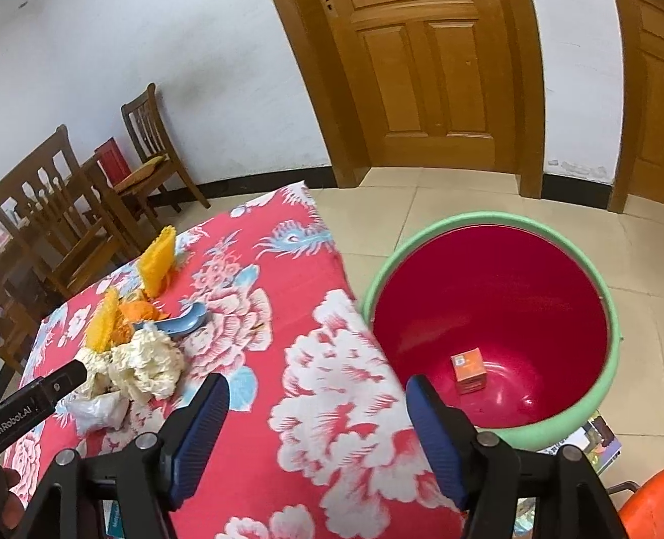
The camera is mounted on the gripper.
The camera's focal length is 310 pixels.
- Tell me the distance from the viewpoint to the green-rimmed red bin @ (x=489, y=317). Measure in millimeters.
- 384 mm.
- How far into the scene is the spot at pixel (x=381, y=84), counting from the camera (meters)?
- 1.277 m.
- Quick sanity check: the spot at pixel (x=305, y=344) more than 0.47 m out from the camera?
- No.
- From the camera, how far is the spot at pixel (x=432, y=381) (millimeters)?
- 420 mm.
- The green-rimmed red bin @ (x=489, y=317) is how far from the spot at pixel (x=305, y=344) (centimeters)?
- 28.4 cm.
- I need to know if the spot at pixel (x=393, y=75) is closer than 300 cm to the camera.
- Yes.
